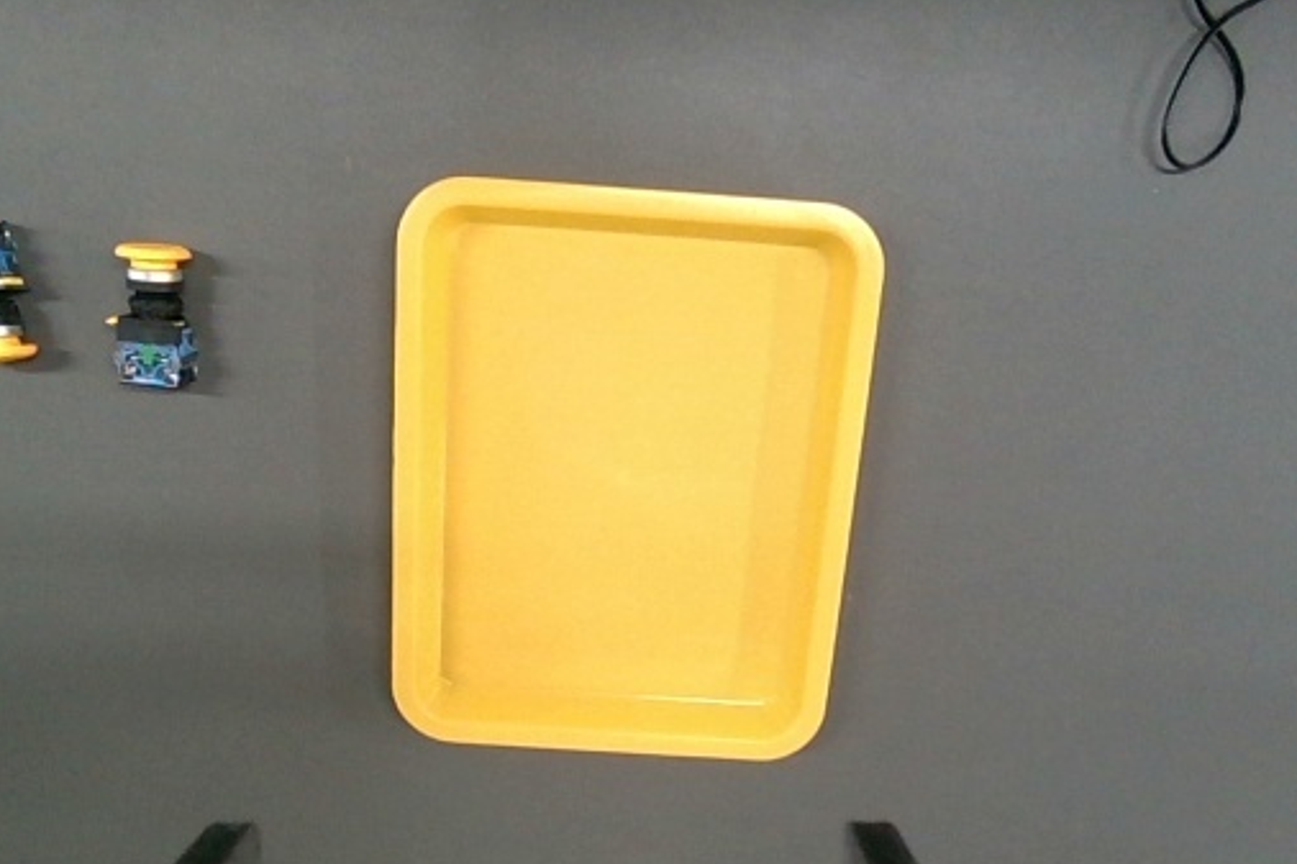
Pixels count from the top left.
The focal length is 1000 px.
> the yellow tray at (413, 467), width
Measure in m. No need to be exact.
0.27 metres
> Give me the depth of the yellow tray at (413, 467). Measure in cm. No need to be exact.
57 centimetres
